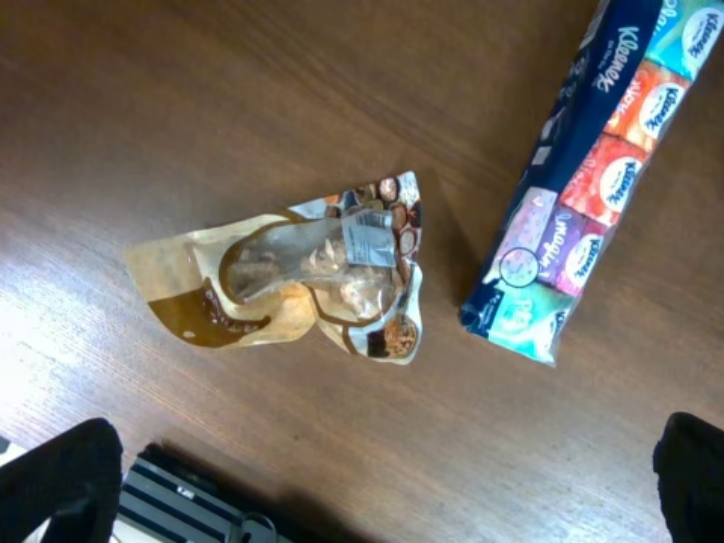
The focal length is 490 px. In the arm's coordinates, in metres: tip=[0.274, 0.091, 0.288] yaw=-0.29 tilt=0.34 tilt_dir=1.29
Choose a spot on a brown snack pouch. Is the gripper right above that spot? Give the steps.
Brown snack pouch: at (308, 264)
Going straight down, the gripper lands at: (411, 278)
Gap right in the picture ≈ -0.075 m
Gap up in the picture ≈ 0.008 m
Picture right, in the arm's axes = (cos(yaw), sin(yaw)) = (cos(-0.29), sin(-0.29)) = (0.958, -0.286)
Picture up, in the arm's axes = (-sin(yaw), cos(yaw)) = (0.286, 0.958)
Move = gap right × picture right + gap up × picture up = -0.075 × (0.958, -0.286) + 0.008 × (0.286, 0.958) = (-0.070, 0.029) m
Target = tip + move = (0.274, 0.091) + (-0.070, 0.029) = (0.204, 0.120) m
Distance to move = √((-0.070)² + 0.029²) = 0.076 m
Lined up (within 0.02 m)? 0.076 ≥ 0.02, so no
